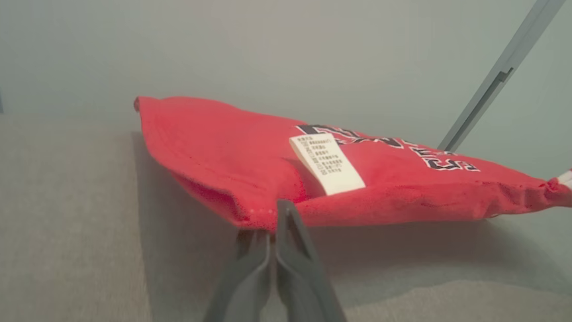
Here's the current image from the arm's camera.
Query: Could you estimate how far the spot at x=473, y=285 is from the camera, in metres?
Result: 0.298
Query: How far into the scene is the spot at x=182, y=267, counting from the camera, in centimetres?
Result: 20.8
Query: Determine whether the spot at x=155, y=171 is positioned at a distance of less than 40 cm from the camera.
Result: yes
